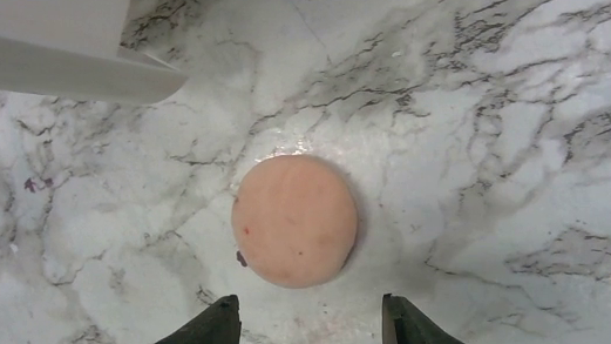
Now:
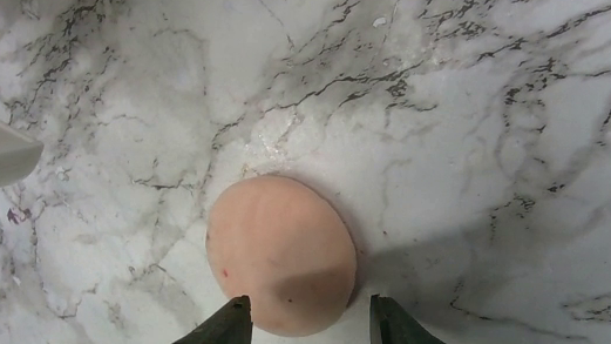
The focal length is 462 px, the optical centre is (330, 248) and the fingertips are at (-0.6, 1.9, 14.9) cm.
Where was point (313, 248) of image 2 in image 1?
[325, 213]
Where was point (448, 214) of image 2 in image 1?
[430, 191]
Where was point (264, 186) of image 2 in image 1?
[293, 161]
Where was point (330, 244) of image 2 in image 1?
[338, 212]
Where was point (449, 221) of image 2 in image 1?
[430, 197]
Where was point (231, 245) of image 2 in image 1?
[257, 206]
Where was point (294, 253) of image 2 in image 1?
[310, 215]
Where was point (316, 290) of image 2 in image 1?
[322, 246]
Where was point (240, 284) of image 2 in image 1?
[259, 240]
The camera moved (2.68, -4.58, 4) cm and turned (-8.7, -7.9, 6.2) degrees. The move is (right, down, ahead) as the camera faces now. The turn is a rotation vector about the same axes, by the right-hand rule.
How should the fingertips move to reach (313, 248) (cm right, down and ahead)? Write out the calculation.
Match in image 1: (325, 213)
Lens distortion: small
Without the rotation = (325, 213) rotated by (8.7, 7.9, -6.2) degrees = (382, 138)
Parallax in y = 138 - 248 = -110 px
Pixels from centre = 138 - 248 = -110 px
Depth = (focal length × move down - pixels from centre × move ahead) / parallax = (462 × (-4.58) - (-110) × 4) / (-110) = (-2115.96 - (-440)) / (-110) = -1675.96 / (-110) = 15.2 cm
Right of the camera = (x - centre x) × depth / focal length = (313 - 330) × 15.2 / 462 = -0.6 cm
Down from the camera = (y - centre y) × depth / focal length = (248 - 248) × 15.2 / 462 = 0.0 cm
From the fingertips = (right, down, depth) - fingertips = (-0.6, 0.0, 15.2) - (-0.6, 1.9, 14.9) = (0.0, -1.9, 0.3) cm
Between the fingers? no
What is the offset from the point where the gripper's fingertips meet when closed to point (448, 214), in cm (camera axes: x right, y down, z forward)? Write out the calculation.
Match in image 1: (430, 191)
Lens distortion: small
Without the rotation = (430, 191) rotated by (8.7, 7.9, -6.2) degrees = (492, 99)
Parallax in y = 99 - 214 = -115 px
Pixels from centre = 99 - 248 = -149 px
Depth = (focal length × move down - pixels from centre × move ahead) / parallax = (462 × (-4.58) - (-149) × 4) / (-115) = (-2115.96 - (-596)) / (-115) = -1519.96 / (-115) = 13.2 cm
Right of the camera = (x - centre x) × depth / focal length = (448 - 330) × 13.2 / 462 = 3.4 cm
Down from the camera = (y - centre y) × depth / focal length = (214 - 248) × 13.2 / 462 = -1.0 cm
From the fingertips = (right, down, depth) - fingertips = (3.4, -1.0, 13.2) - (-0.6, 1.9, 14.9) = (4.0, -2.9, -1.7) cm
Between the fingers? no
